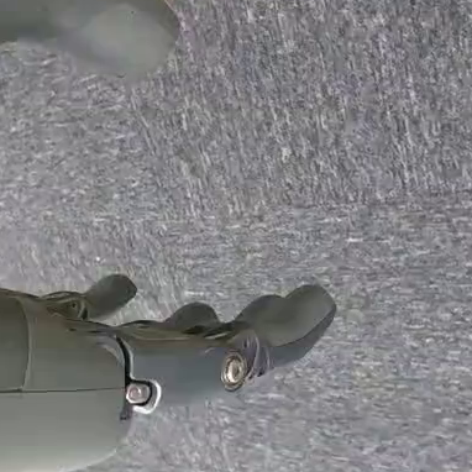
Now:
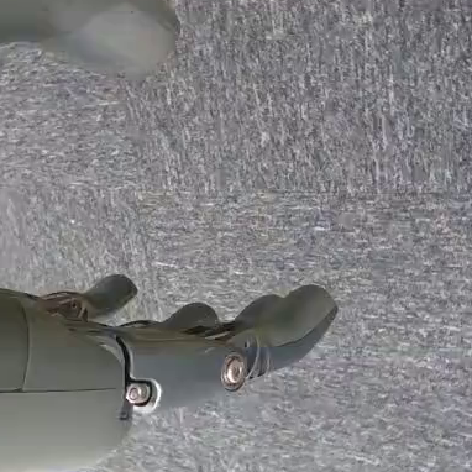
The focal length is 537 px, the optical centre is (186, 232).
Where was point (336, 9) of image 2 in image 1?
[346, 15]
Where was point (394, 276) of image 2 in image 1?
[436, 281]
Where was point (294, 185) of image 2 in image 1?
[321, 198]
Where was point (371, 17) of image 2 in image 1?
[383, 19]
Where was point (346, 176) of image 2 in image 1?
[374, 182]
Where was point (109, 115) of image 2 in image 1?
[126, 147]
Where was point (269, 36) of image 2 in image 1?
[281, 50]
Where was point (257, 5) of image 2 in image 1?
[265, 21]
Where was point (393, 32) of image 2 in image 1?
[407, 31]
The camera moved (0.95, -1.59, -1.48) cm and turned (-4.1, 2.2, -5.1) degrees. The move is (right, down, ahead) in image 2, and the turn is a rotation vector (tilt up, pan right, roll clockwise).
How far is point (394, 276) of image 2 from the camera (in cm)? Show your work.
Match in image 1: (436, 281)
Lens distortion: small
Without the rotation = (436, 281) rotated by (4.1, -2.2, 5.1) degrees = (407, 263)
Shift in x = 407 - 394 = 13 px
Pixels from centre = 407 - 186 = 221 px
Depth = (focal length * move right - pixels from centre * move ahead) / shift = (537 * 0.95 - 221 * (-1.48)) / 13 = (510.15 - (-327.08)) / 13 = 837.23 / 13 = 64.4 cm
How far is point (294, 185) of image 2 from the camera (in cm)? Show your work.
Match in image 1: (321, 198)
Lens distortion: small
Without the rotation = (321, 198) rotated by (4.1, -2.2, 5.1) degrees = (304, 171)
Shift in y = 171 - 185 = -14 px
Pixels from centre = 171 - 232 = -61 px
Depth = (focal length * move down - pixels from centre * move ahead) / shift = (537 * (-1.59) - (-61) * (-1.48)) / (-14) = (-853.83 - 90.28) / (-14) = -944.11 / (-14) = 67.4 cm
